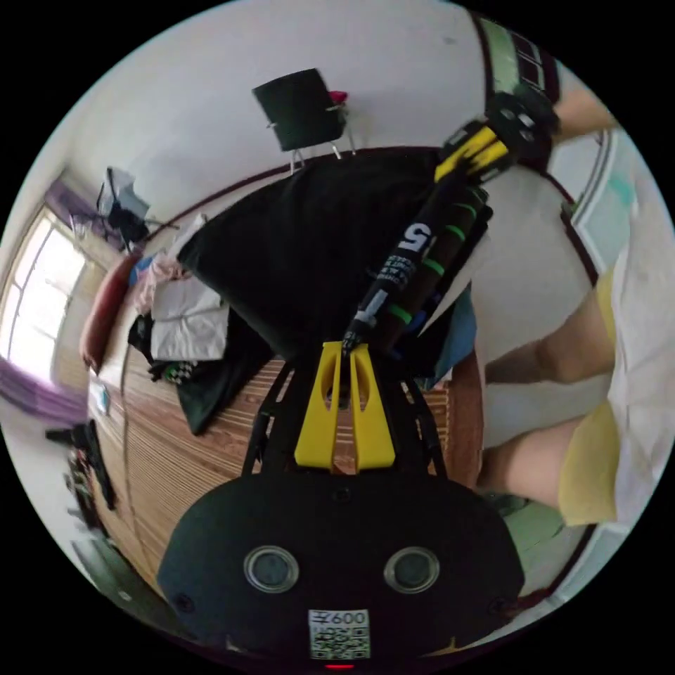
How far back from the lens is the spot at (210, 400)?
Answer: 67.1 cm
